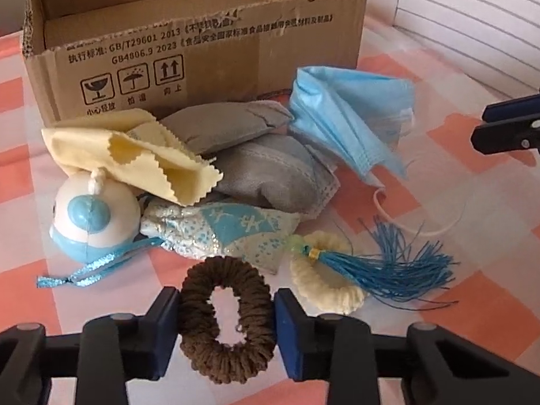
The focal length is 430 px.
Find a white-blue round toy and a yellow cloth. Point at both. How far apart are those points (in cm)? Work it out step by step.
White-blue round toy: pixel (95, 221), depth ≈ 19.3 cm
Yellow cloth: pixel (140, 154), depth ≈ 19.3 cm
Gap across the image ≈ 3.8 cm
Depth gap = 19.3 - 19.3 = 0.0 cm
Straight-line distance = sqrt(gap across the image^2 + depth gap^2) = sqrt(3.8^2 + 0.0^2) = 3.8 cm
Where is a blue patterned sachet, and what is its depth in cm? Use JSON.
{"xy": [233, 232], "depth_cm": 20.4}
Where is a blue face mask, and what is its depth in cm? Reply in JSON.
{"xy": [348, 113], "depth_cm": 23.5}
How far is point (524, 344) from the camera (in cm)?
17.8
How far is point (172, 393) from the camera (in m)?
0.174
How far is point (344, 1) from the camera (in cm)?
29.3
